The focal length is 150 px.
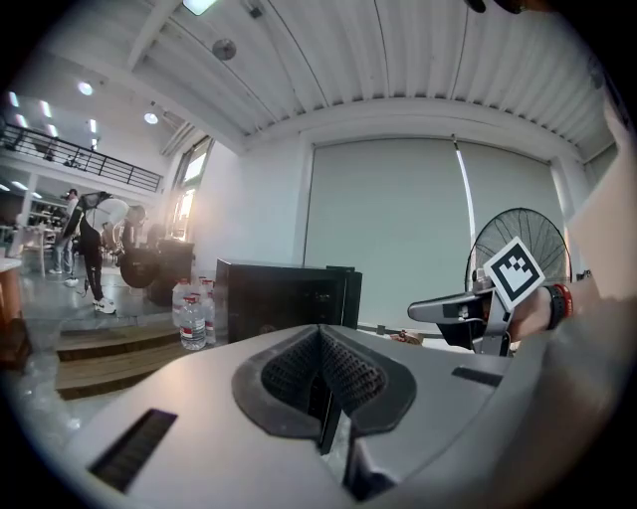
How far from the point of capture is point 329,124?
5.247ft

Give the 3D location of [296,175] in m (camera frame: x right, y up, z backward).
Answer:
(-0.285, 0.932, -1.705)

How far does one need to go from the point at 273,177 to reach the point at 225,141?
1.15m

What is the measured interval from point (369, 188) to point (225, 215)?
216.0cm

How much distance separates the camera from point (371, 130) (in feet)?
5.06

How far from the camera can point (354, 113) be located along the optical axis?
143.5cm

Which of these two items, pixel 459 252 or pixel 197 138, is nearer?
pixel 459 252

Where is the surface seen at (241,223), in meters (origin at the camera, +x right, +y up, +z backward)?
(-1.111, 0.412, -1.986)

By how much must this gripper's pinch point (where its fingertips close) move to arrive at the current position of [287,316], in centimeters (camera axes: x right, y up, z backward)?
(-14.3, -21.6, -48.3)

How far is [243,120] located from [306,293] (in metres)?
2.71

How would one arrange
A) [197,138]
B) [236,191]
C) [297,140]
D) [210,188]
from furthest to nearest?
1. [197,138]
2. [210,188]
3. [236,191]
4. [297,140]

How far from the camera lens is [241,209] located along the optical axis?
2.01m

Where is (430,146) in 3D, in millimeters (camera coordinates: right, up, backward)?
(1343, 1283, -1362)

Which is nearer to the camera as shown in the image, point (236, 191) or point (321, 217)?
point (321, 217)

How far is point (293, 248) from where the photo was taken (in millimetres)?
1630

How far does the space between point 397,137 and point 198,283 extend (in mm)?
3046

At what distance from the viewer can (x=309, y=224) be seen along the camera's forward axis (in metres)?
1.83

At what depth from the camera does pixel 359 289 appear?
0.53 meters

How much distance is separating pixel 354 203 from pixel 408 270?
3.074 feet

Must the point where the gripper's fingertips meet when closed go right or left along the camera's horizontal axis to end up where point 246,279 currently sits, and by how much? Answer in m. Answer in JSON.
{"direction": "left", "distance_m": 0.180}

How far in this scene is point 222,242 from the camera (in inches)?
84.02

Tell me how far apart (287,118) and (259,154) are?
688mm

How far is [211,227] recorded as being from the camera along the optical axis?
2301mm

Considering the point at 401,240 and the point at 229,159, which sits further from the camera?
the point at 229,159

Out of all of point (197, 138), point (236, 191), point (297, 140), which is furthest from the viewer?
point (197, 138)

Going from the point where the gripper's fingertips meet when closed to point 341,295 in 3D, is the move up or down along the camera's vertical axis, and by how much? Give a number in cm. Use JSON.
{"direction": "down", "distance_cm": 10.5}

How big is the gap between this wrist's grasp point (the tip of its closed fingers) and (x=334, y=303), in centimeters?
44.7
